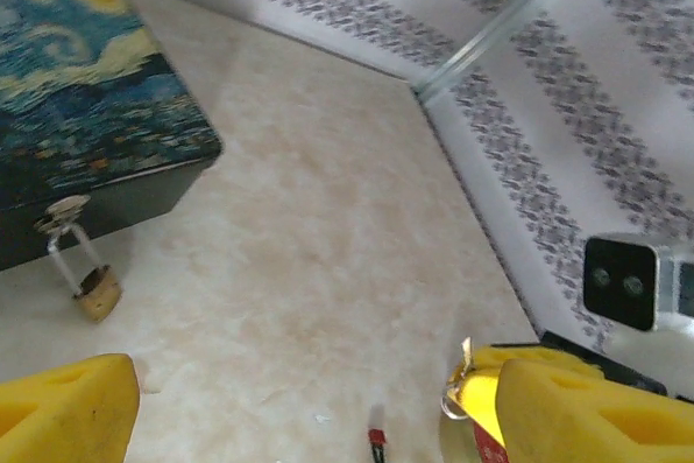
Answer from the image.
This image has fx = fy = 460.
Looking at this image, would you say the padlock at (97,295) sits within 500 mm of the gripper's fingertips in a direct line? yes
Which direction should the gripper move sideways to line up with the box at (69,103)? left
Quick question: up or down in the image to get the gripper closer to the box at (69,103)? up
